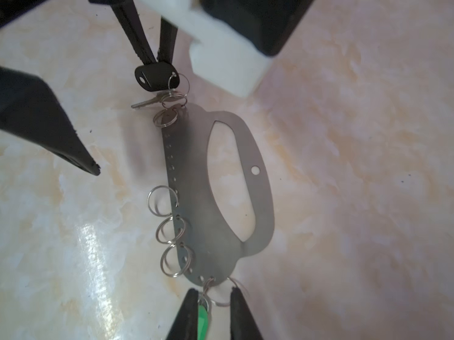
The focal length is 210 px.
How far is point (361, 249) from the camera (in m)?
0.16
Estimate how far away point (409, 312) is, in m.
0.14
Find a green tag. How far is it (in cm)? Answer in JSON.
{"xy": [203, 323], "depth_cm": 14.0}
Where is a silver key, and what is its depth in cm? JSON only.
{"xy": [160, 95], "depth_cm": 20.2}
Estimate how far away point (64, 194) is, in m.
0.17
